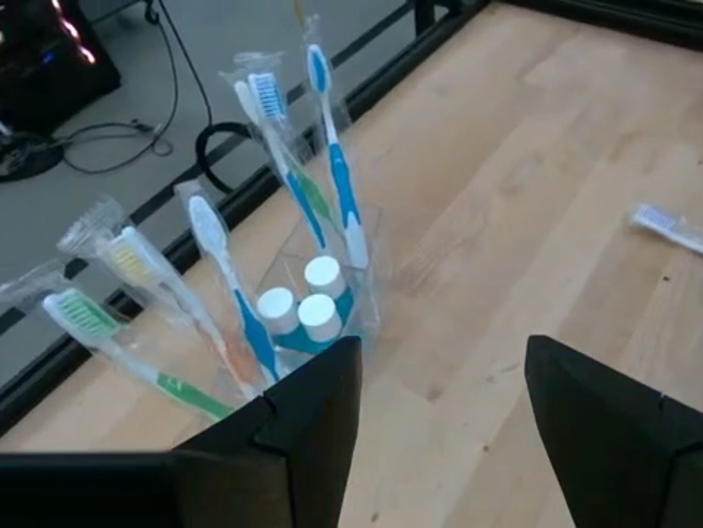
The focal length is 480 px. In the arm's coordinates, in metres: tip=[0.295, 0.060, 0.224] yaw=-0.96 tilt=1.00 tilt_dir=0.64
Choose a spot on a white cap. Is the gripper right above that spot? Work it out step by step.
White cap: pixel (324, 270)
Spot straight below the gripper: (431, 525)
Error right in the image ~ -0.062 m
Error up in the image ~ 0.126 m
Image right, in the arm's axes = (cos(yaw), sin(yaw)) = (cos(-0.96), sin(-0.96)) = (0.574, -0.819)
Image up, in the arm's axes = (-sin(yaw), cos(yaw)) = (0.819, 0.574)
Move = error right * image right + error up * image up = -0.062 * (0.574, -0.819) + 0.126 * (0.819, 0.574) = (0.068, 0.123) m
Goal = tip + move = (0.295, 0.060) + (0.068, 0.123) = (0.363, 0.183) m
Distance to move = sqrt(0.068**2 + 0.123**2) = 0.141 m
Lined up (within 0.02 m)? 0.141 >= 0.02, so no
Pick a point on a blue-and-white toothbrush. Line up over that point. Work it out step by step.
Blue-and-white toothbrush: pixel (258, 97)
Spot straight below the gripper: (431, 525)
Error right in the image ~ -0.094 m
Error up in the image ~ 0.195 m
Image right, in the arm's axes = (cos(yaw), sin(yaw)) = (cos(-0.96), sin(-0.96)) = (0.574, -0.819)
Image up, in the arm's axes = (-sin(yaw), cos(yaw)) = (0.819, 0.574)
Move = error right * image right + error up * image up = -0.094 * (0.574, -0.819) + 0.195 * (0.819, 0.574) = (0.106, 0.189) m
Goal = tip + move = (0.295, 0.060) + (0.106, 0.189) = (0.401, 0.249) m
Distance to move = sqrt(0.106**2 + 0.189**2) = 0.217 m
Lined up to begin with (within 0.02 m)? 0.217 >= 0.02, so no
